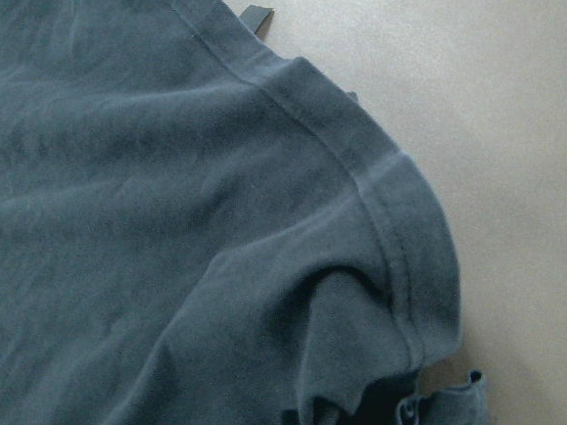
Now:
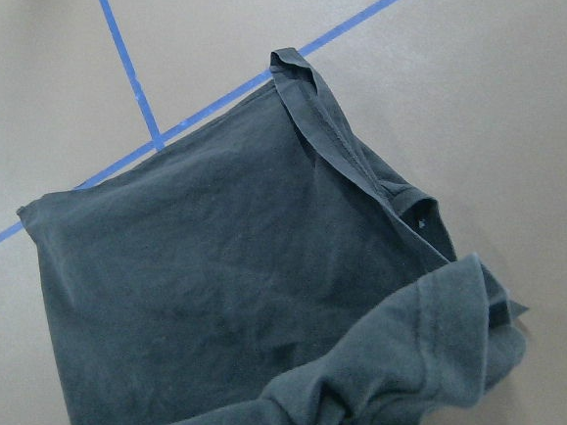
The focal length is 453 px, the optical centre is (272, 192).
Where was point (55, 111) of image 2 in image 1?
out of view
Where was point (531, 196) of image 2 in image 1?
out of view
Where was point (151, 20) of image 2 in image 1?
out of view
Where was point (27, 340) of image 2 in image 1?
out of view
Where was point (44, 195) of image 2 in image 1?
out of view
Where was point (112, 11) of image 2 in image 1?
out of view
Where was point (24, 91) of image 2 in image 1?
out of view
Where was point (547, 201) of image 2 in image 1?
out of view
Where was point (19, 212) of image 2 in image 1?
out of view
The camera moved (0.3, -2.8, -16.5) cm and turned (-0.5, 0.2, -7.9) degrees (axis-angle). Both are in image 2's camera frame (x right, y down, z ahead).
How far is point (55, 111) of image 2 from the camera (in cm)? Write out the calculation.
Same point in image 1: out of view, so can't triangulate
Estimated depth ≈ 50.9 cm
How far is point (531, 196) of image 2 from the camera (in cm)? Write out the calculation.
Same point in image 1: out of view, so can't triangulate
Estimated depth ≈ 32.5 cm
